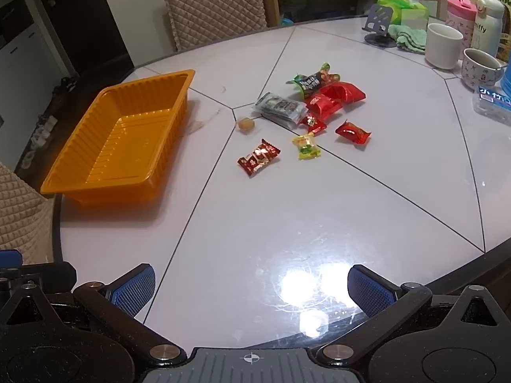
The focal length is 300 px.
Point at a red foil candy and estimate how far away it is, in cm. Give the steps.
Pixel: (347, 130)
Edge pixels: (339, 126), (367, 140)
Span in the image = sqrt((367 - 339)**2 + (140 - 126)**2) = 31 px
Actual span ~ 4.6 cm
Depth = focal length * actual span / span in the image = 300 * 4.6 / 31 = 44.5 cm
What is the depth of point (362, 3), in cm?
121.9
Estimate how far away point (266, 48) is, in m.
0.655
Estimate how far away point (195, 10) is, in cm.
112.2
